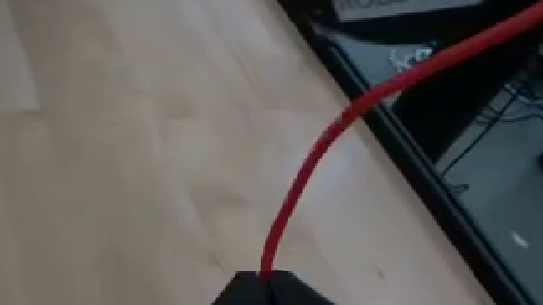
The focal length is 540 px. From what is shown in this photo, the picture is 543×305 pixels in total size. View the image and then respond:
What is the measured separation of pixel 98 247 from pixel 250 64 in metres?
0.270

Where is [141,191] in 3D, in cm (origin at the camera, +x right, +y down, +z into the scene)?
(-9.7, 2.9, 39.6)

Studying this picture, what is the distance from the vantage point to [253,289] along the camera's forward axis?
0.093 metres

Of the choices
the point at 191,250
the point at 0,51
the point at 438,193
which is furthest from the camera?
the point at 438,193

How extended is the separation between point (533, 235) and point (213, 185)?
173.3cm

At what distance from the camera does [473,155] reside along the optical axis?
206.8 cm

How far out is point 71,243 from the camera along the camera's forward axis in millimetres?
344

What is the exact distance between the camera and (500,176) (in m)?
2.037

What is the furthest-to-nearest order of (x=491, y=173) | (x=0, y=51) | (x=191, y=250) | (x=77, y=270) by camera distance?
(x=491, y=173) → (x=0, y=51) → (x=191, y=250) → (x=77, y=270)

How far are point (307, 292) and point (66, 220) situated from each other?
0.990 feet

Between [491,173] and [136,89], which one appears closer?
[136,89]

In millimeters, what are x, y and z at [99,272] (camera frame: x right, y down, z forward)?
(-112, 78, 339)

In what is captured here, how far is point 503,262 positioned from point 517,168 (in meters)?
1.792

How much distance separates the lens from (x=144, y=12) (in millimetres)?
550

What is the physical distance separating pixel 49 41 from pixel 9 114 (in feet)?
0.328

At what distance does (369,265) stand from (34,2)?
1.250 ft

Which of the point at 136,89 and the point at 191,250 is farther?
the point at 136,89

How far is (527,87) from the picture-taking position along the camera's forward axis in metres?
2.508

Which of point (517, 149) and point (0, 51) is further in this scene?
point (517, 149)

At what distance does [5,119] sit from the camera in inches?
15.50

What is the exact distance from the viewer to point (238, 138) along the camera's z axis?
0.475 metres

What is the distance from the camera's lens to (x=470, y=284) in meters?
0.457

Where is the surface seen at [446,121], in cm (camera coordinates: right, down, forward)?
(32.7, -5.5, 108.4)
